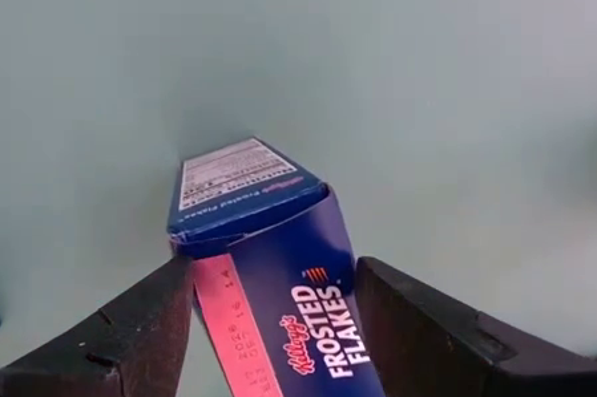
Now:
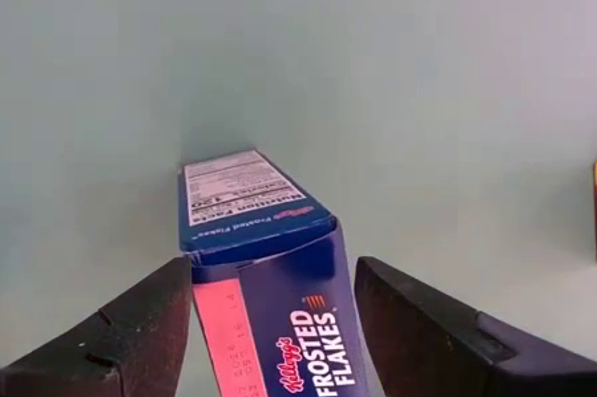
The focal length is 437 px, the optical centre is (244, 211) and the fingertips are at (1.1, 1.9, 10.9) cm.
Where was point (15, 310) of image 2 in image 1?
[35, 332]
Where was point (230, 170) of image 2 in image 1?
[226, 158]
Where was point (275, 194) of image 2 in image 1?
[267, 171]
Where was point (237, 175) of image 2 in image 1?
[232, 161]
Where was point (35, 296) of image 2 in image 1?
[53, 317]
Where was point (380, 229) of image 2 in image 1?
[391, 212]
